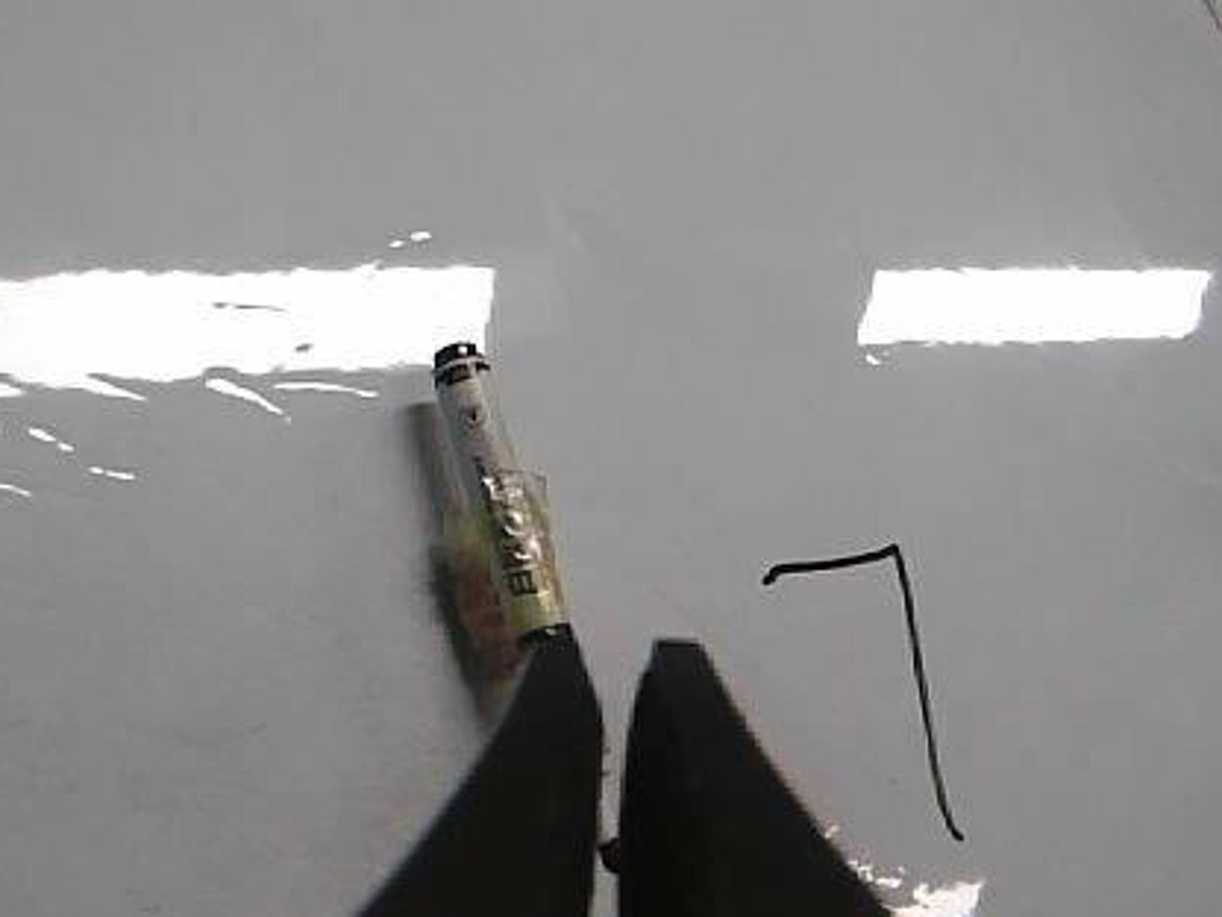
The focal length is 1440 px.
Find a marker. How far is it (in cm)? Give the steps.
Location: (497, 539)
Opposite edges: (462, 346), (520, 649)
Apparent span = √((520 − 462)² + (649 − 346)²) = 309 px
Real span ≈ 8.1 cm
Distance from the camera = focal length × real span ÷ apparent span = 1440 × 8.1 ÷ 309 = 37.7 cm
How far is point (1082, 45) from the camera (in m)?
0.638
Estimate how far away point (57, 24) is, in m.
0.390
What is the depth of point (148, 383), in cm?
35.7
